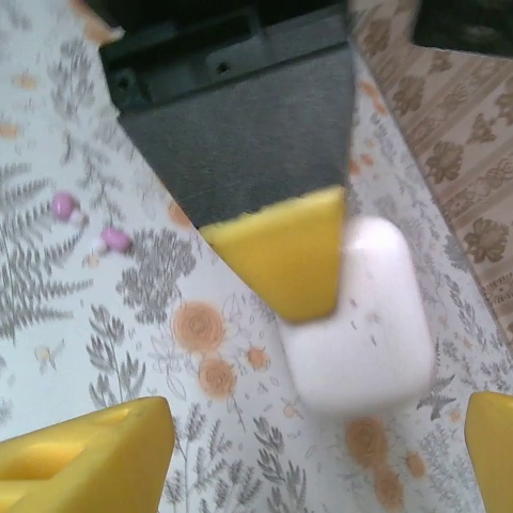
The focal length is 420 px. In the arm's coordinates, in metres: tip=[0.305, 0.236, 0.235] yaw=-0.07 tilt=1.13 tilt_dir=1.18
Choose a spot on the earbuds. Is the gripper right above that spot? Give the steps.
Earbuds: at (114, 241)
Where the gripper would land: (116, 493)
Error right in the image ≈ -0.042 m
Error up in the image ≈ 0.165 m
Image right, in the arm's axes = (cos(yaw), sin(yaw)) = (cos(-0.07), sin(-0.07)) = (0.998, -0.070)
Image up, in the arm's axes = (-sin(yaw), cos(yaw)) = (0.070, 0.998)
Move = error right × image right + error up × image up = -0.042 × (0.998, -0.070) + 0.165 × (0.070, 0.998) = (-0.030, 0.168) m
New position = tip + move = (0.305, 0.236) + (-0.030, 0.168) = (0.275, 0.404) m
Length of the move = √((-0.030)² + 0.168²) = 0.171 m
Lined up (within 0.02 m)? 0.171 ≥ 0.02, so no
